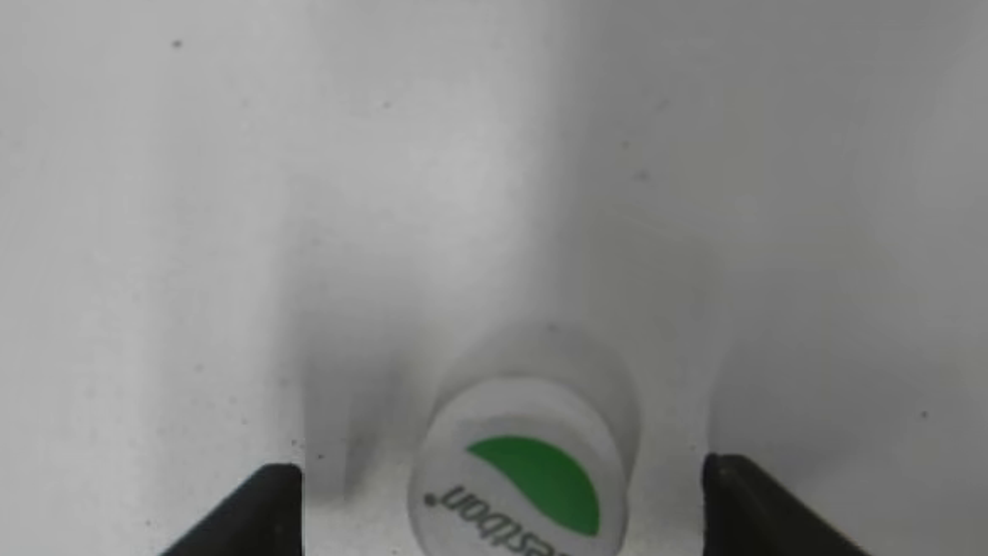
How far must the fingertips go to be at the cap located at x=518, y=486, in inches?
0.6 in
